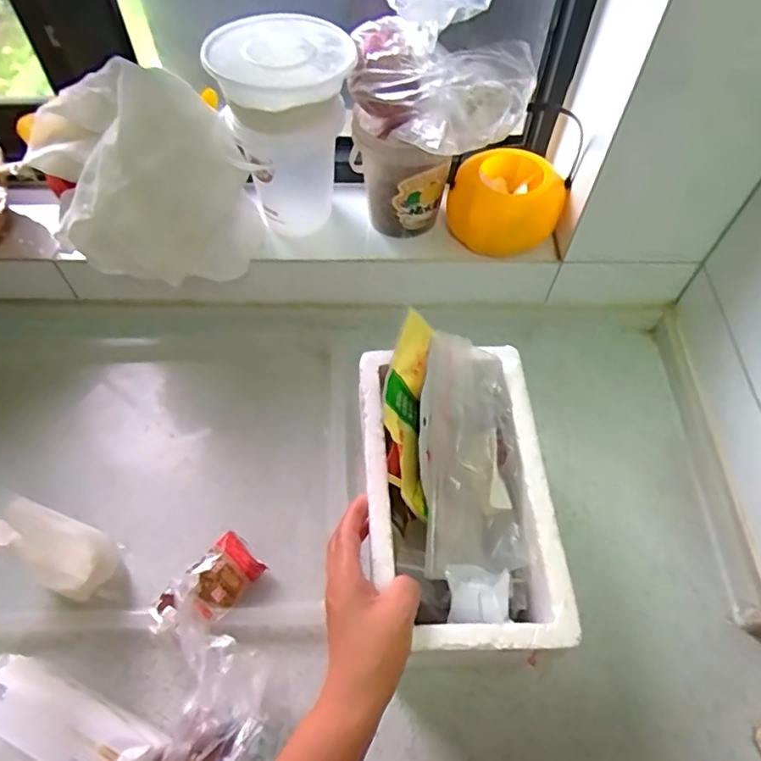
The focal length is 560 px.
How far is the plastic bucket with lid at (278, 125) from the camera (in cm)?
62.1
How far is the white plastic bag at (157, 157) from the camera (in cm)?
61.8
